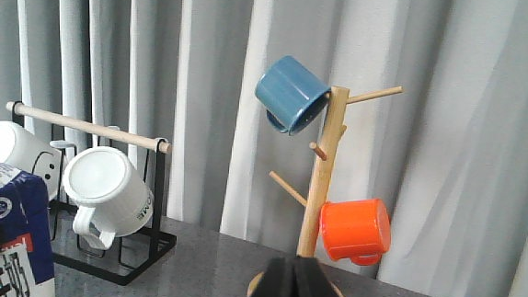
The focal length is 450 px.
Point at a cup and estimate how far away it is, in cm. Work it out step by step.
Pixel: (289, 90)
Endpoints: (262, 75), (314, 117)
Span in the image = sqrt((314 - 262)^2 + (117 - 75)^2) = 67 px
Real span: about 7.9 cm
Depth = focal length * real span / span in the image = 450 * 7.9 / 67 = 53.1 cm
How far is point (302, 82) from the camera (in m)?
0.521
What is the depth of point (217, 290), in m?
0.608
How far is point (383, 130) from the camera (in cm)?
62.9
